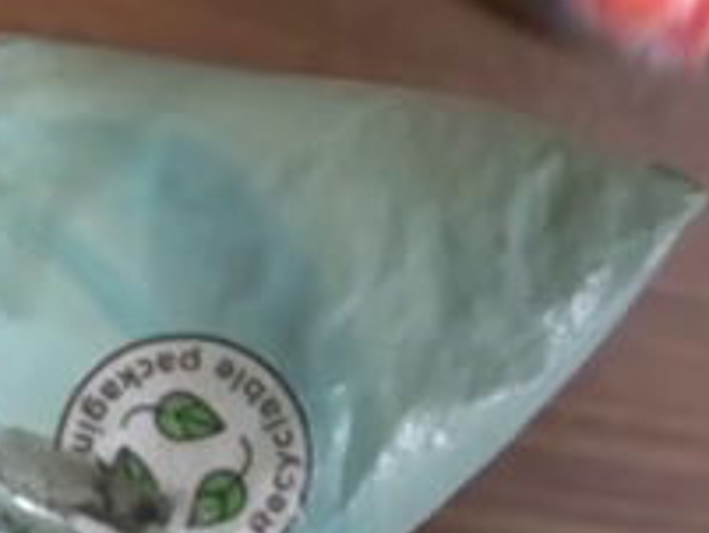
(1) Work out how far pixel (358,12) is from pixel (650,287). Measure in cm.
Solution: around 7.6 cm
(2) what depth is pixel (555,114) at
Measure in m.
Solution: around 0.207 m
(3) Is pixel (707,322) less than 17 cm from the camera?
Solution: no
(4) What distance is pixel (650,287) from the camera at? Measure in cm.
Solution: around 22.4 cm
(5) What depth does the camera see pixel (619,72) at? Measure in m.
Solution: around 0.208 m
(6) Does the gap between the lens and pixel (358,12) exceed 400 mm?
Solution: no
